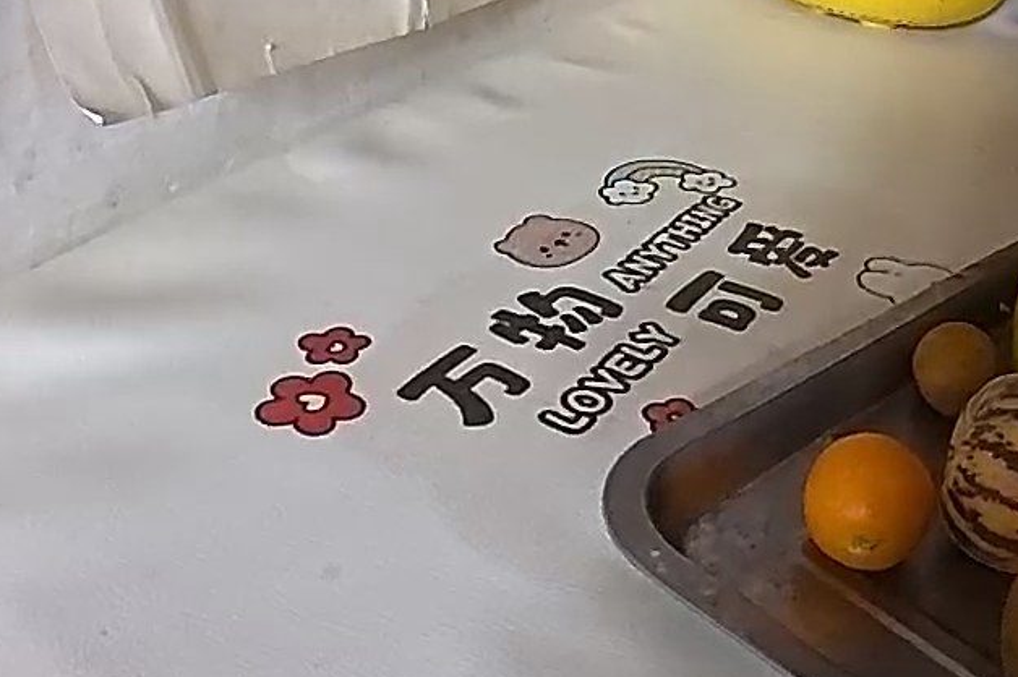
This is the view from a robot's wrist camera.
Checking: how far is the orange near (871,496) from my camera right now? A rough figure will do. 28 cm
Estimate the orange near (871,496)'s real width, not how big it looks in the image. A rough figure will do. 3 cm
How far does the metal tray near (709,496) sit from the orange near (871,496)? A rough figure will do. 5 cm
